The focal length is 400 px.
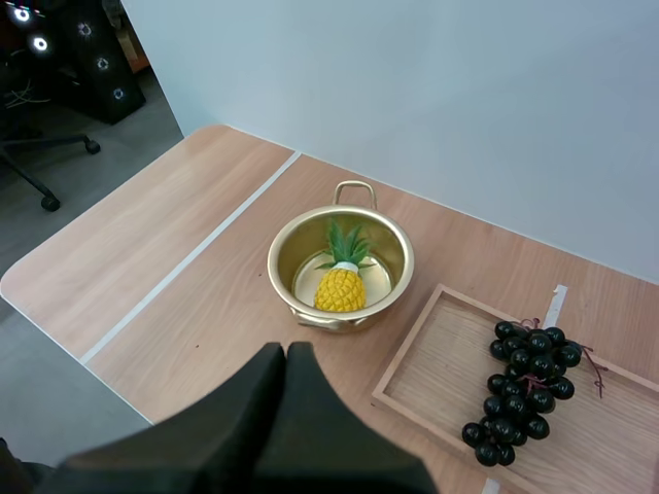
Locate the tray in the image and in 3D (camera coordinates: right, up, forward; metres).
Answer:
(432, 372), at (0.106, -0.130, 0.427)

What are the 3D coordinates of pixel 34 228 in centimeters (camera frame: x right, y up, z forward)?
(-127.2, 9.3, 167.6)

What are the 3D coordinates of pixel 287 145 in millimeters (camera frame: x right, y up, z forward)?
(-82, 186, 704)

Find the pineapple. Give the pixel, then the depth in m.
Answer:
(340, 287), 0.445 m

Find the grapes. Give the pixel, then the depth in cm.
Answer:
[525, 391], 37.4 cm

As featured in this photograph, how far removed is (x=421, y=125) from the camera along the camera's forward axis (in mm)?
517

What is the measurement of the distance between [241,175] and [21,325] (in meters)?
1.246

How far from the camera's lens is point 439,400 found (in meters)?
0.407

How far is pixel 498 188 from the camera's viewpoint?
1.702 feet

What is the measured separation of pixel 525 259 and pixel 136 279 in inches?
20.58

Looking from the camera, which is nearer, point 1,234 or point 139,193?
point 139,193

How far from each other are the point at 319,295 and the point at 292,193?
0.235 meters

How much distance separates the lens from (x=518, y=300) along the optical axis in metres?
0.485

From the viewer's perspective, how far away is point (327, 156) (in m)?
0.665

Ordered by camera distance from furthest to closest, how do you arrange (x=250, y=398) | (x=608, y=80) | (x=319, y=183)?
(x=319, y=183) > (x=608, y=80) > (x=250, y=398)

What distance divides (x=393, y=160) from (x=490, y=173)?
0.463 ft

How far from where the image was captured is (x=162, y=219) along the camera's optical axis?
2.012 ft

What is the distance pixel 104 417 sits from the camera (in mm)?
1164

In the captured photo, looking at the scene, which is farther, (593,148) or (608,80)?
(593,148)

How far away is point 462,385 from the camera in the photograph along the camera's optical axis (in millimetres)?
415

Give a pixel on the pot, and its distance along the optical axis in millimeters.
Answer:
(283,248), 481 millimeters
